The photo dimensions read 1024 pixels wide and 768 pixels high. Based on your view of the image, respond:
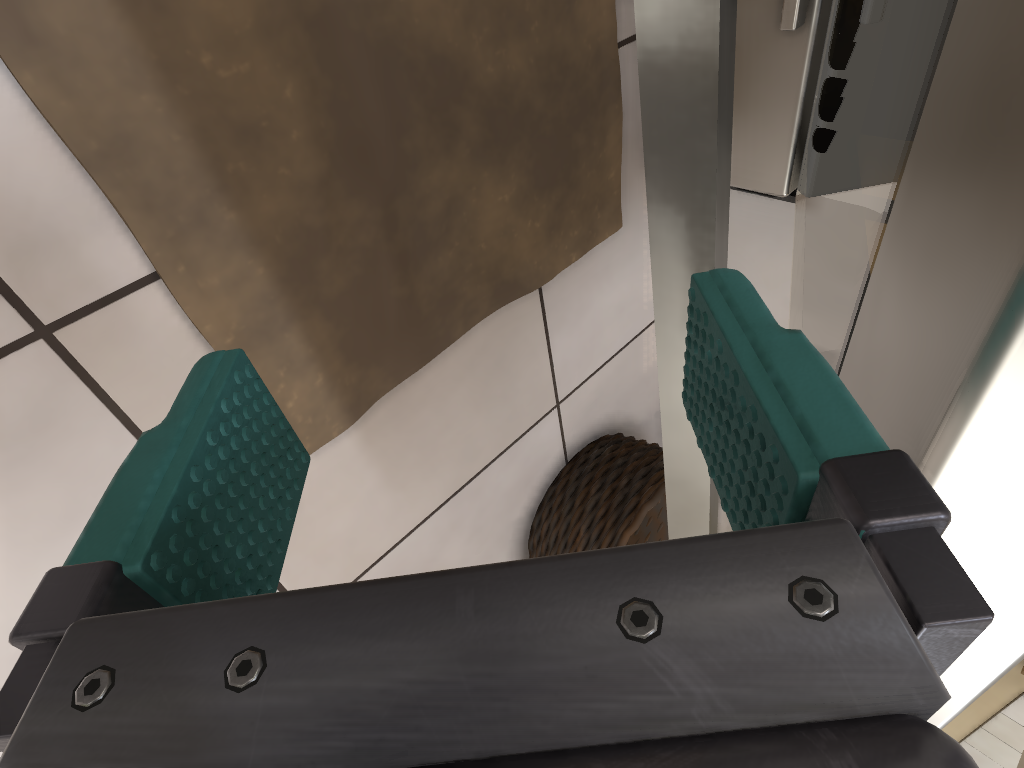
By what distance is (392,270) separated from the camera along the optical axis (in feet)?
1.71

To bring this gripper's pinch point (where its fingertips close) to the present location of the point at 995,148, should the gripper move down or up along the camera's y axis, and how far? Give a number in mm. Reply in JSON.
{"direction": "up", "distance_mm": 39}

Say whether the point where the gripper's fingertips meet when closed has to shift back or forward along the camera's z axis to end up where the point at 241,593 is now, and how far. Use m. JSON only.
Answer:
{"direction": "back", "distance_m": 0.023}

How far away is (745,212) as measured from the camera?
2.418 ft

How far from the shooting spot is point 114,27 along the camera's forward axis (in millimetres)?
322

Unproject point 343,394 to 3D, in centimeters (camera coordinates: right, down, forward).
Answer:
(-16.0, 1.0, 54.2)

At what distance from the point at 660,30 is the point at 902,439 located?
100 mm

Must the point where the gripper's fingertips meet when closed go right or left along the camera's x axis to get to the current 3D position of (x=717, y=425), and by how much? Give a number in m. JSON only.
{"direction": "right", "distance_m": 0.048}

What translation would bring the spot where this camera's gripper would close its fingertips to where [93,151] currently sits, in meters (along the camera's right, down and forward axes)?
(-0.239, -0.135, 0.205)

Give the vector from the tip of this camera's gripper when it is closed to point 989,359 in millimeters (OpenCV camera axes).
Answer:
(86, -2, -38)

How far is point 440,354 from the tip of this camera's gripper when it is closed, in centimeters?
49.0

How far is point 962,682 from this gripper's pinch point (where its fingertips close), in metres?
0.16

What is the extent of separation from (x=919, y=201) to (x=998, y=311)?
66mm

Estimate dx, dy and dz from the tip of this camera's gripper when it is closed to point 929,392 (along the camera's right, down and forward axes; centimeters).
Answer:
(9.2, 0.4, -1.7)

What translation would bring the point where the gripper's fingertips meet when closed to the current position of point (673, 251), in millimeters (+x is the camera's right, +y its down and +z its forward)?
(44, -28, -3)

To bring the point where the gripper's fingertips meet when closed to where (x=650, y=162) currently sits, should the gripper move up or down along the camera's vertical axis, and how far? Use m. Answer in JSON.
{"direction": "up", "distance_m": 0.043}

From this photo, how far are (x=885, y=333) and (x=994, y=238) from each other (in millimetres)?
66

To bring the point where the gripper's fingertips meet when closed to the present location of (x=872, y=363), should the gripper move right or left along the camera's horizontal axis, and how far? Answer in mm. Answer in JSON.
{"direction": "right", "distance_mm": 113}

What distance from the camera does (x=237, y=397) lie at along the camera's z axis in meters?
0.12

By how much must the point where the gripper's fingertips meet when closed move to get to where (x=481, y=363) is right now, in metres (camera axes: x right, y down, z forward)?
(-0.028, -0.022, 0.538)
